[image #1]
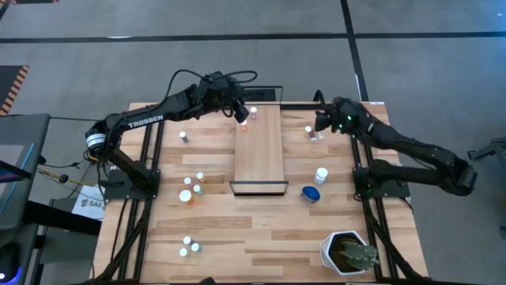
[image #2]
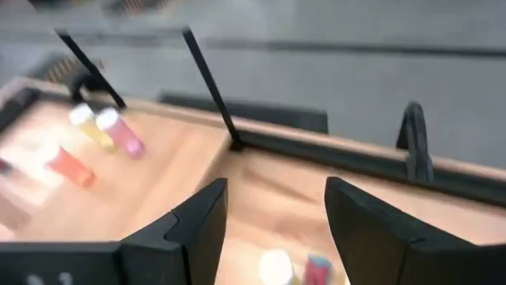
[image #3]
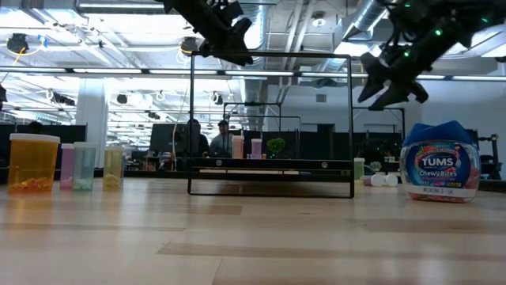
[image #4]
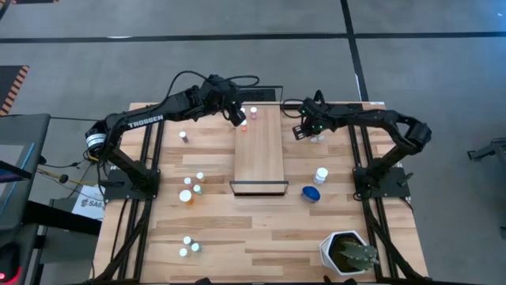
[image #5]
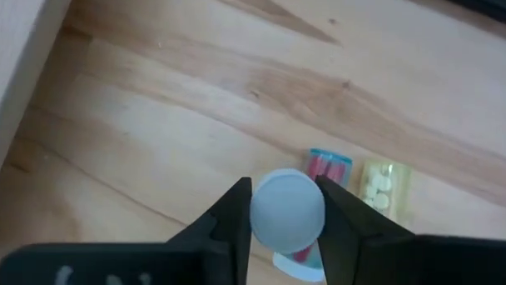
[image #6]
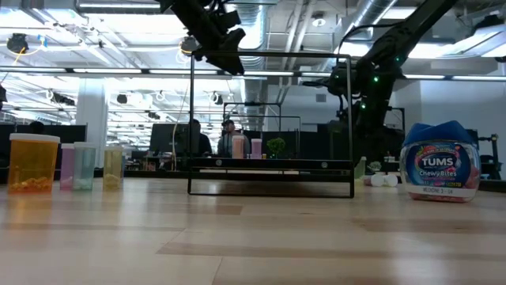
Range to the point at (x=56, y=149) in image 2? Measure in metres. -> Somewhere near 0.31 m.
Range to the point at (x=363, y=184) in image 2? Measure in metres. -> 0.30 m or so.
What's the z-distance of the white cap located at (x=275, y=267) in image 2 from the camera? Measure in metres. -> I'd estimate 0.21 m.
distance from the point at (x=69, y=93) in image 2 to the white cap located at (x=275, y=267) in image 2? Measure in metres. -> That's roughly 0.58 m.
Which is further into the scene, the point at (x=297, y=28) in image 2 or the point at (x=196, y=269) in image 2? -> The point at (x=297, y=28) in image 2, I'd say.
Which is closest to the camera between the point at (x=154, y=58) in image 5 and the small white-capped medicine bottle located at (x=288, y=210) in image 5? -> The small white-capped medicine bottle located at (x=288, y=210) in image 5 sits closer.
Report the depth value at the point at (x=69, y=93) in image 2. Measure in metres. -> About 0.57 m.
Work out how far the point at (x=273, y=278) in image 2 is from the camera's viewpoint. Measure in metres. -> The camera is 0.21 m from the point at (x=273, y=278) in image 2.
